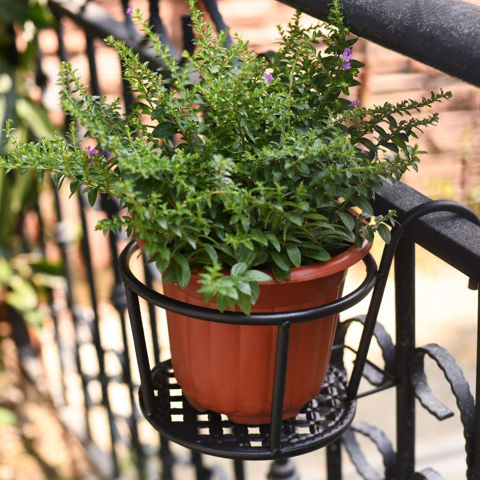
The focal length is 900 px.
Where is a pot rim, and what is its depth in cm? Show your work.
Pixel: (318, 267)
Edge pixels: (192, 279), (369, 250)
Size in the image = sqrt((369 - 192)**2 + (279 - 250)**2) = 179 px
True size ~ 12.9 cm
Distance from the camera = focal length * true size / size in the image = 900 * 12.9 / 179 = 64.9 cm
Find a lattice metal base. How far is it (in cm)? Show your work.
Pixel: (249, 437)
Edge pixels: (147, 419), (349, 423)
Size in the image = sqrt((349 - 147)**2 + (423 - 419)**2) = 202 px
True size ~ 16.1 cm
Distance from the camera = focal length * true size / size in the image = 900 * 16.1 / 202 = 71.7 cm
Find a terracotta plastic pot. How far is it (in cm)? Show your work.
Pixel: (252, 348)
Edge pixels: (183, 392), (370, 246)
Size in the image = sqrt((370 - 183)**2 + (392 - 246)**2) = 237 px
True size ~ 18.3 cm
Distance from the camera = focal length * true size / size in the image = 900 * 18.3 / 237 = 69.5 cm
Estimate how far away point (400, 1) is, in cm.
63.1
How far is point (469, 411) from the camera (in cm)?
70.3
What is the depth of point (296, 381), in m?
0.706
